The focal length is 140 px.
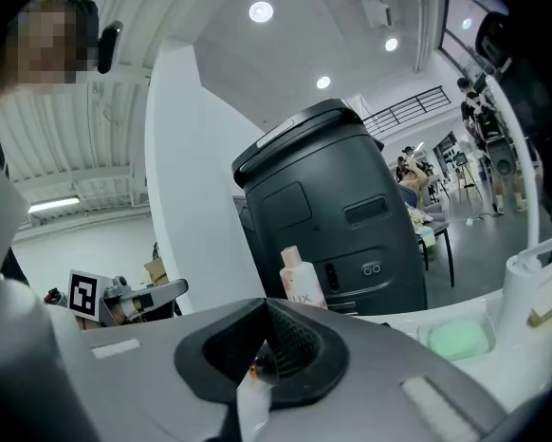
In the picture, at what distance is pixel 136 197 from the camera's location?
2189mm

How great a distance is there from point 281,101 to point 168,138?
5044mm

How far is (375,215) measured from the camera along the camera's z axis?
348 mm

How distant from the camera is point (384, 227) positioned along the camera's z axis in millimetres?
336

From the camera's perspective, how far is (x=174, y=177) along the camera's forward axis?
347 mm

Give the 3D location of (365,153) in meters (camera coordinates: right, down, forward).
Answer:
(0.259, -0.194, 0.357)

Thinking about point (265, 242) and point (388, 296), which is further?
point (265, 242)

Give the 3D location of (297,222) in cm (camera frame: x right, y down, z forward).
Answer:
(6.7, 0.5, 44.9)

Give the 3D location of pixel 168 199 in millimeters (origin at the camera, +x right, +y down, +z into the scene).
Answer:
(-285, -59, 320)

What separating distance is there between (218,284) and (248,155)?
0.414m

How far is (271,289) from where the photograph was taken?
54.1 cm

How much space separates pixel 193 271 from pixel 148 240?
140.14 inches

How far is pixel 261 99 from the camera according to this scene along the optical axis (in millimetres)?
3491

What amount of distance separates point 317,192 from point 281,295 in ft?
1.308

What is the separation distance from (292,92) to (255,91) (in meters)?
1.313

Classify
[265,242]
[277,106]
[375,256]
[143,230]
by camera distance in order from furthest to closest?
[277,106] > [143,230] > [265,242] > [375,256]

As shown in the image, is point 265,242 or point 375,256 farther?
point 265,242

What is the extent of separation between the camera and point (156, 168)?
31.1 centimetres

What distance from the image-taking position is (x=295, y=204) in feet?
1.470

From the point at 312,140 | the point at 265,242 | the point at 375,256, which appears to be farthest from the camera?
the point at 265,242

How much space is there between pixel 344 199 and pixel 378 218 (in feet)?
0.349

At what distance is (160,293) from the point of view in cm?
15.4

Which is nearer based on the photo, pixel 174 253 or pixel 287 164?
pixel 174 253
